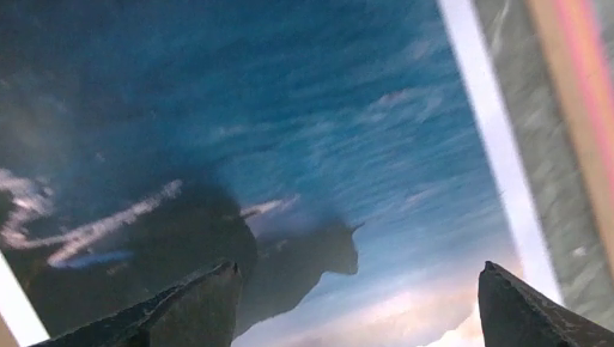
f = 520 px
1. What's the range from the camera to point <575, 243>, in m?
0.294 meters
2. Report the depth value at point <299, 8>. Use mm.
276 millimeters
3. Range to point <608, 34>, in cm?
27.7 centimeters
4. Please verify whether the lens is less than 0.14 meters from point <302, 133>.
no
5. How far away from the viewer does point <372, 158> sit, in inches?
11.2 inches
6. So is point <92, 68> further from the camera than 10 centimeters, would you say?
yes
